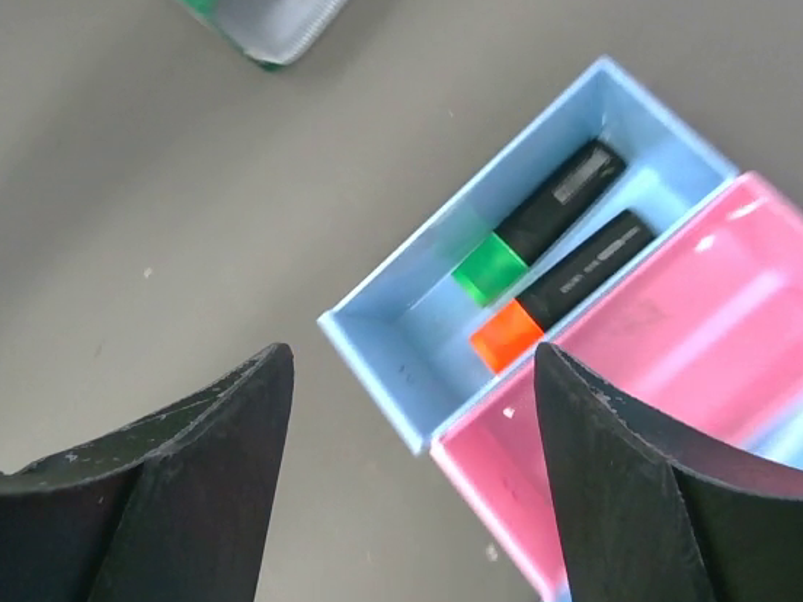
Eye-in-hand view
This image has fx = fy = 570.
1. How far is it from the fingertips to the green-capped highlighter near column 536, row 226? A rough figure will do.
approx. 163 mm
